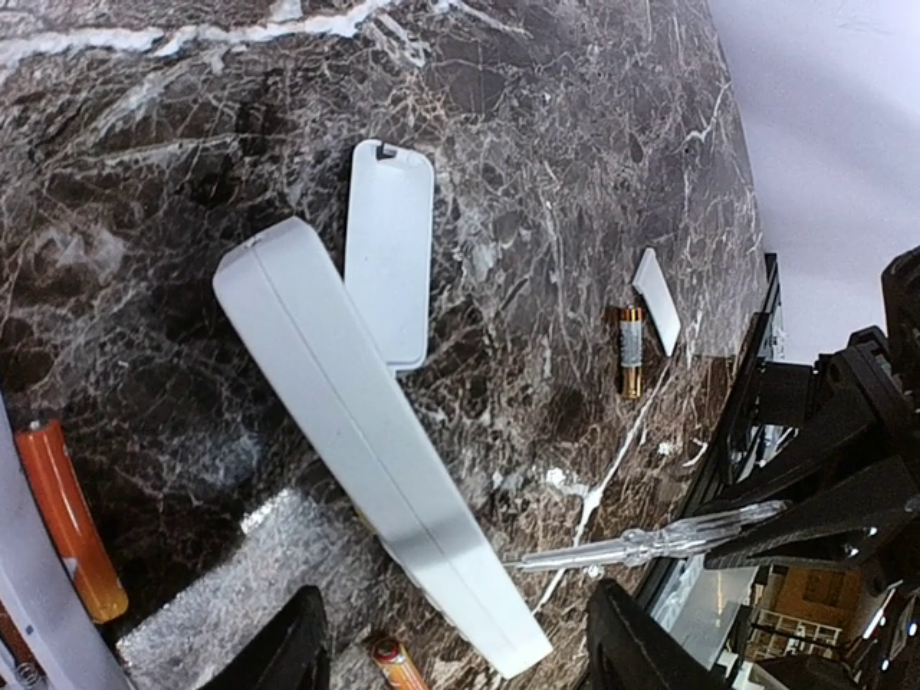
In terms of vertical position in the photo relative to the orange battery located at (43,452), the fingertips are further down.
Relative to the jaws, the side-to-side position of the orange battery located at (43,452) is 8 cm to the left.
